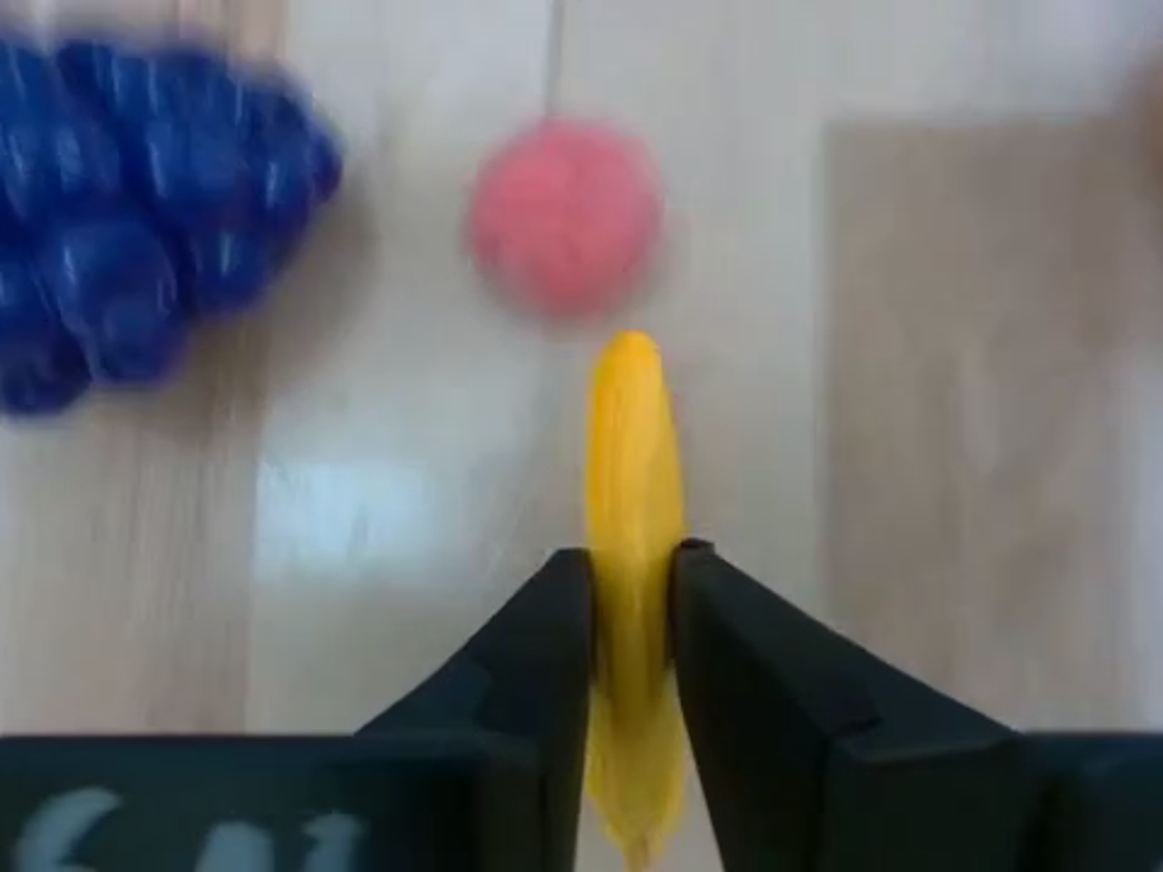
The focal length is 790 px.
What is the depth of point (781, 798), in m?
0.07
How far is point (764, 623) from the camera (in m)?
0.08
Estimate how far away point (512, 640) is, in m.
0.08
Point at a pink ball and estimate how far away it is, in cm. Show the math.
Position in the image: (563, 209)
Endpoints: (535, 306), (594, 127)
Size in the image = √((594 - 535)² + (306 - 127)²) = 188 px
Real size ≈ 2.6 cm
Depth = focal length · real size / size in the image = 790 · 2.6 / 188 = 10.9 cm
